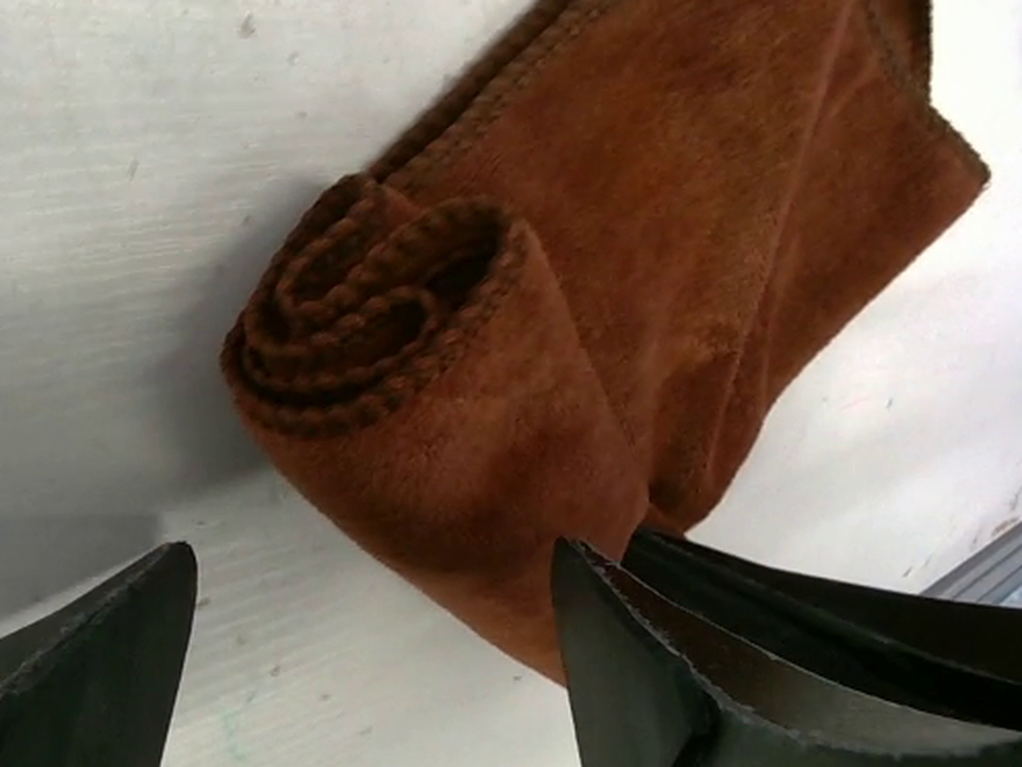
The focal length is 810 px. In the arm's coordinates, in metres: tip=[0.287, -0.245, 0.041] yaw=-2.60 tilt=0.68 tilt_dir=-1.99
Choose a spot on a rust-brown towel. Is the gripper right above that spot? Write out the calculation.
Rust-brown towel: pixel (526, 335)
Going straight down, the gripper lands at: (367, 544)
Gap right in the picture ≈ 0.029 m
Gap up in the picture ≈ 0.038 m
Picture right, in the arm's axes = (cos(yaw), sin(yaw)) = (cos(-2.60), sin(-2.60)) = (-0.857, -0.516)
Picture up, in the arm's axes = (-sin(yaw), cos(yaw)) = (0.516, -0.857)
Move = gap right * picture right + gap up * picture up = 0.029 * (-0.857, -0.516) + 0.038 * (0.516, -0.857) = (-0.005, -0.048) m
Goal = tip + move = (0.287, -0.245) + (-0.005, -0.048) = (0.282, -0.293) m
Length of the move = sqrt((-0.005)^2 + (-0.048)^2) = 0.048 m
Lined up (within 0.02 m)? 0.048 >= 0.02, so no
